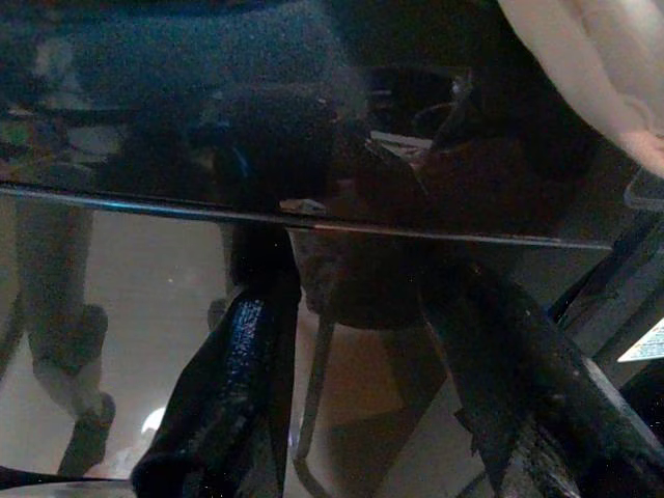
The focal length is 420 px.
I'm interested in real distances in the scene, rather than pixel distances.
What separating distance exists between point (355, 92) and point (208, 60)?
0.024 metres

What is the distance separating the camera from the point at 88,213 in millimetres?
77

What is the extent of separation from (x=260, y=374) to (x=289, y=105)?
0.143 ft

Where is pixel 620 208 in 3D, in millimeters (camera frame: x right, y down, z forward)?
(67, -8, 96)

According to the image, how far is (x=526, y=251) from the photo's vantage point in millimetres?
102

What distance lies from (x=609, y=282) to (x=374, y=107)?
3.66 inches

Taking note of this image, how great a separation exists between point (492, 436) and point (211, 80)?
0.243 ft

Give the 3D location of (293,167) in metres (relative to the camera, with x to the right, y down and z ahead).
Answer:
(-0.007, -0.014, 0.076)

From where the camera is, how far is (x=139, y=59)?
0.219ft

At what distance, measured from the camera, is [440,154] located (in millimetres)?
79

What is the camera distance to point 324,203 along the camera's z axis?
81 mm

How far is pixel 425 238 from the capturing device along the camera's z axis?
9.1 centimetres

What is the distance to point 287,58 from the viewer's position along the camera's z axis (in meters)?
0.068

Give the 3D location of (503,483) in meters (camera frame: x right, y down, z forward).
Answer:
(0.027, 0.038, 0.066)

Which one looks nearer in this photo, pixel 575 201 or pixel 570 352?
pixel 570 352

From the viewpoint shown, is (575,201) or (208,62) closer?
(208,62)

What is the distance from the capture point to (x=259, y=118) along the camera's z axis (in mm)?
71

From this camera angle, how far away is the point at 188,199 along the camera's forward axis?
0.077 meters

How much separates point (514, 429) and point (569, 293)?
72 mm
